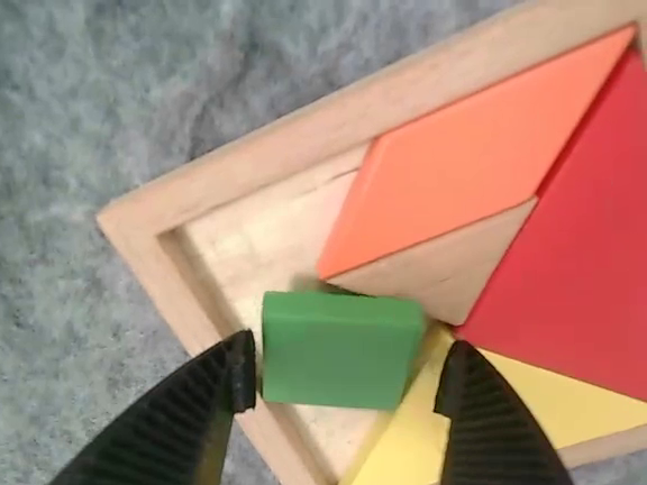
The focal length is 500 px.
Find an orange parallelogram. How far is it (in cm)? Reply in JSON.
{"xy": [447, 168], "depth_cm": 10.4}
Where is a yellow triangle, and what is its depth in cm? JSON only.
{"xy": [404, 448], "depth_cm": 14.1}
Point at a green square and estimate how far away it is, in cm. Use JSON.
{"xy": [343, 346], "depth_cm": 11.6}
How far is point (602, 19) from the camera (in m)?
0.091
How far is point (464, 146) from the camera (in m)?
0.102
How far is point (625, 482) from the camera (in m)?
0.157
